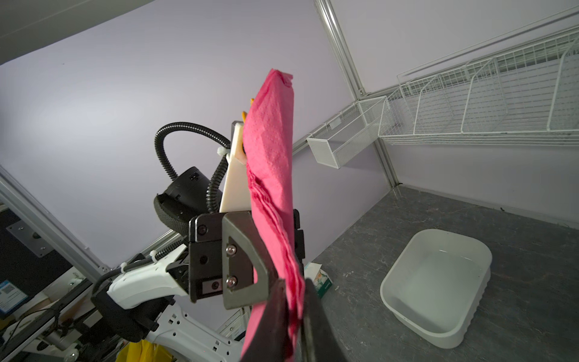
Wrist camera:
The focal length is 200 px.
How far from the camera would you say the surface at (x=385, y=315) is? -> 505 mm.
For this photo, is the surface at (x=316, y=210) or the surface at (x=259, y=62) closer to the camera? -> The surface at (x=259, y=62).
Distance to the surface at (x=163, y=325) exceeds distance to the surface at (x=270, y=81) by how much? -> 272 mm.
